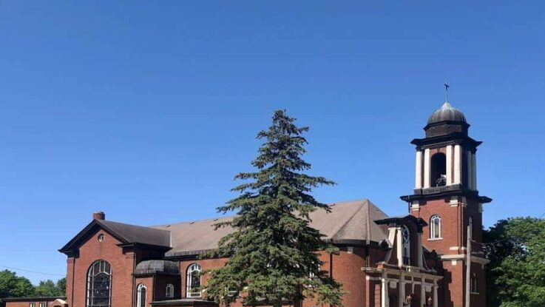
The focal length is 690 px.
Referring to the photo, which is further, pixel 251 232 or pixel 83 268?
pixel 83 268

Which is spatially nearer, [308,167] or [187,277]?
[308,167]

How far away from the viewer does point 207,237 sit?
60427mm

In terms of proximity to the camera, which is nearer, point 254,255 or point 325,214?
point 254,255

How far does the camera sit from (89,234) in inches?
2475

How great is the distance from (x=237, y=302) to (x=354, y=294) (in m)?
10.0

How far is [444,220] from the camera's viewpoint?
5864cm

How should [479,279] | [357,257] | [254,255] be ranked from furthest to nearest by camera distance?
[479,279] > [357,257] > [254,255]

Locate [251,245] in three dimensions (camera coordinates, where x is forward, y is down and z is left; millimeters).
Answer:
(37641, 5023, 1172)

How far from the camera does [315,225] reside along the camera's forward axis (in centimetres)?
5389

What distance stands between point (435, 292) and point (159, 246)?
24298 mm

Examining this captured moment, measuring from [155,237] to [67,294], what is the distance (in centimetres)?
991

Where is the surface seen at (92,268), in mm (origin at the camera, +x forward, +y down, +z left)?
(62552, 10453, 16259)

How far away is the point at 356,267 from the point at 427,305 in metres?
9.36

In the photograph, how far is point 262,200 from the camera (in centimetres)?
3825

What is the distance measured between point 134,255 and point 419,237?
24.1 meters

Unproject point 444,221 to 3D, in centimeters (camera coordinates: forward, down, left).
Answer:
(5867, 584, -1473)

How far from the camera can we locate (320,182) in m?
38.9

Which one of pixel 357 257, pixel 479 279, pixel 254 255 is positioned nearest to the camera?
pixel 254 255

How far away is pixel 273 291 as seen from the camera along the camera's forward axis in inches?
1420

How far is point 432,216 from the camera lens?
59575mm

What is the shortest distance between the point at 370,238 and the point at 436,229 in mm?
10655

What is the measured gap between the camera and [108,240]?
2418 inches
